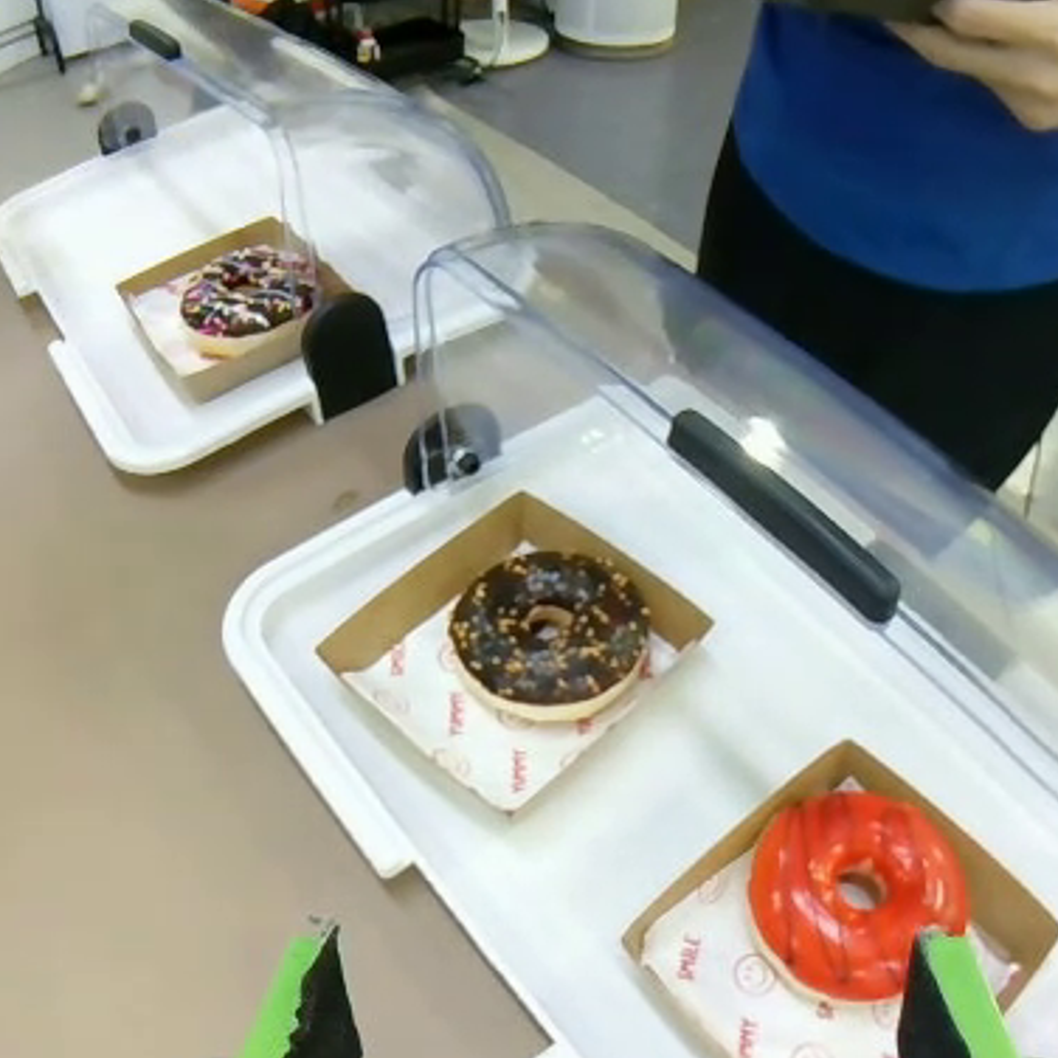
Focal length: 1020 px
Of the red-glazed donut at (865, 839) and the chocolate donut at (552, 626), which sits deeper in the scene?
Between the red-glazed donut at (865, 839) and the chocolate donut at (552, 626), the one lying at greater depth is the chocolate donut.
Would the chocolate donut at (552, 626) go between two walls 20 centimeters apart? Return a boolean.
True
